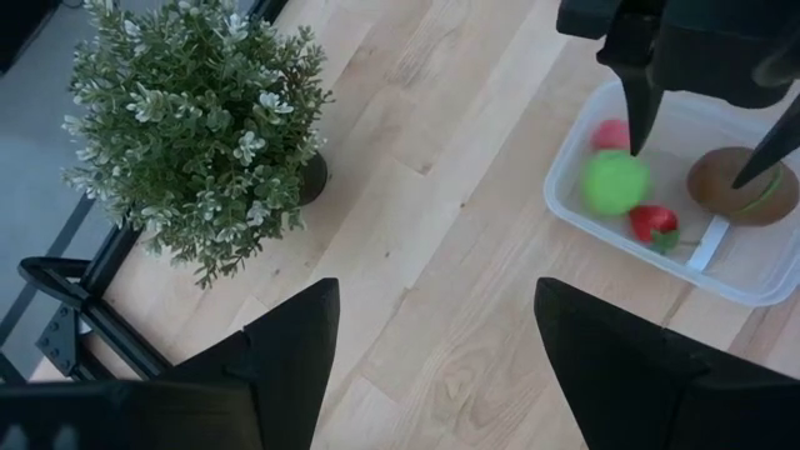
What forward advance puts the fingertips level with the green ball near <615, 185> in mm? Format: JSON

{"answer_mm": 206}

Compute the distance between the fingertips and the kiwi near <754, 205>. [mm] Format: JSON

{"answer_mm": 295}

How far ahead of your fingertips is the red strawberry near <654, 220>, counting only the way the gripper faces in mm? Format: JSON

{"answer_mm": 197}

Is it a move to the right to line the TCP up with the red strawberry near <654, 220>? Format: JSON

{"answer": true}

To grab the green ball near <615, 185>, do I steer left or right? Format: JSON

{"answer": "right"}

